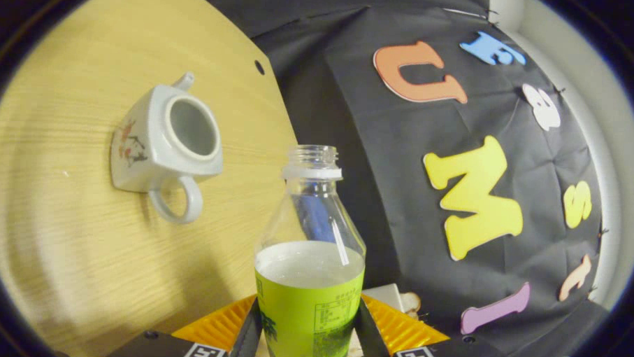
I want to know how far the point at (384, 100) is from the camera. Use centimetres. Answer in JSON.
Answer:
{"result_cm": 67}
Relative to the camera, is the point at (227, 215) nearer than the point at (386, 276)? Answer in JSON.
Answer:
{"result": true}
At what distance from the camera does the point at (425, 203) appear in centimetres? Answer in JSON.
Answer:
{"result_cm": 60}
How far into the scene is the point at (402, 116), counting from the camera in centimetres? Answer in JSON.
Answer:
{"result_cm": 66}
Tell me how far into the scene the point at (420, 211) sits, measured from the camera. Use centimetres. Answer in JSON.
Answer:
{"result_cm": 60}
